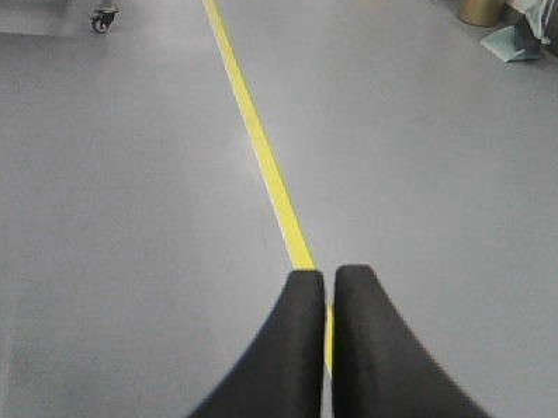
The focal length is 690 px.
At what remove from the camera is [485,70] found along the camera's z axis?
10.111 ft

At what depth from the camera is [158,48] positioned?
2803 millimetres

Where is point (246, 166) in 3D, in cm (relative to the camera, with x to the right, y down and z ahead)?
(-9.8, -13.0, 212.0)

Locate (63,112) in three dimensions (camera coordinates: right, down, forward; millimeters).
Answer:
(-642, -291, 2130)

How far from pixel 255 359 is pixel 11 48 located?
8.623 feet

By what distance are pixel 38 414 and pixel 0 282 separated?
13.97 inches

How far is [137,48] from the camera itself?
2774 mm

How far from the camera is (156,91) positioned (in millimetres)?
2473

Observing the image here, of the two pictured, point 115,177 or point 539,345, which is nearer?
point 539,345

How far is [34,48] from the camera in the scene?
249.9cm

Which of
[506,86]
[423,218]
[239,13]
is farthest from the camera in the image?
[239,13]

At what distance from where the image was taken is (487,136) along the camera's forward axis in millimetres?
2504

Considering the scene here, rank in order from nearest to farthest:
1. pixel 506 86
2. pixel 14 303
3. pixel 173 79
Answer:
1. pixel 14 303
2. pixel 173 79
3. pixel 506 86

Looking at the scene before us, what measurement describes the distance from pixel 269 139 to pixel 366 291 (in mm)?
2179

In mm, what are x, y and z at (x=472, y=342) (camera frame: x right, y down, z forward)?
(439, 303, 1588)

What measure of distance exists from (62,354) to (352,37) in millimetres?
2283

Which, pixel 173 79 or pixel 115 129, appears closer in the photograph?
pixel 115 129

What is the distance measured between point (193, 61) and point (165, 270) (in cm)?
129.6

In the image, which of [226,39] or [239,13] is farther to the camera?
[239,13]

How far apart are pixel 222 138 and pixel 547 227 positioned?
1.039 m

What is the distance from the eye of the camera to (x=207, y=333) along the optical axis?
1.527m

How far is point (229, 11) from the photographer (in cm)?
328.9

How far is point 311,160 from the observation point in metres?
2.192
